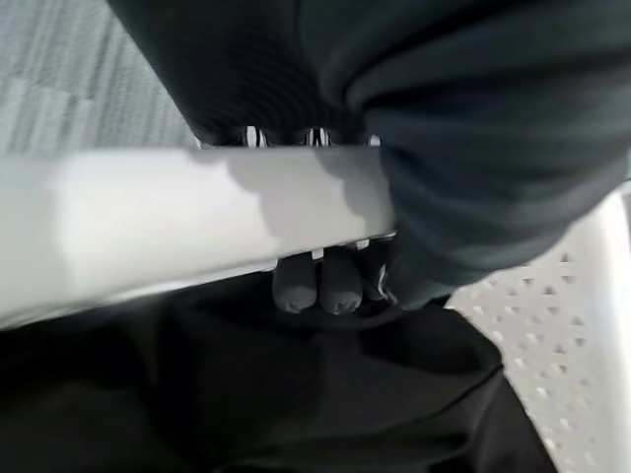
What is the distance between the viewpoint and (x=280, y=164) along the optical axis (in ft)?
0.267

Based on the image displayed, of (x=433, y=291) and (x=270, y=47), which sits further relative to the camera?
(x=433, y=291)

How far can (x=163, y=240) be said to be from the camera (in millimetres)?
65

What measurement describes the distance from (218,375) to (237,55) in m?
0.113

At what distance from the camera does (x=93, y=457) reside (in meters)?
0.113

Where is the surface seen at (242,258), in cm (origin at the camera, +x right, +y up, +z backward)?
(-2.0, -0.1, -7.5)

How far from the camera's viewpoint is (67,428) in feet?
0.367

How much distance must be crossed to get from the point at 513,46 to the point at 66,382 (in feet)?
0.528

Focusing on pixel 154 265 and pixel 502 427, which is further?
pixel 502 427

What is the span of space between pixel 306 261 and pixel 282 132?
0.143ft

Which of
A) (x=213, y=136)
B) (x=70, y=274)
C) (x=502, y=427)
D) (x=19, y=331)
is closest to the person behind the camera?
(x=70, y=274)

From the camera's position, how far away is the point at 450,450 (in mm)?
134

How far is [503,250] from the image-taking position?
0.210 ft

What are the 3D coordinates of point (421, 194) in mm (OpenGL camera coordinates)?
(20, 12, -63)

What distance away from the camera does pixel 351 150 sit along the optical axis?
0.289 ft

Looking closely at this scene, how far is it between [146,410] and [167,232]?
0.095 meters

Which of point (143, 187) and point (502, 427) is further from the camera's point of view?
point (502, 427)

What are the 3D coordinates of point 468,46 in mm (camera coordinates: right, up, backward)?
(19, 27, -40)

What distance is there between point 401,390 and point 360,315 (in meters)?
0.036

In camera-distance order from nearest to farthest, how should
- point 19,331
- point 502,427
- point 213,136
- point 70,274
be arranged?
point 70,274, point 213,136, point 19,331, point 502,427

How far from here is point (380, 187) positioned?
0.088 m

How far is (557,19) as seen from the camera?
34mm

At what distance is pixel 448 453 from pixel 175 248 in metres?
0.139
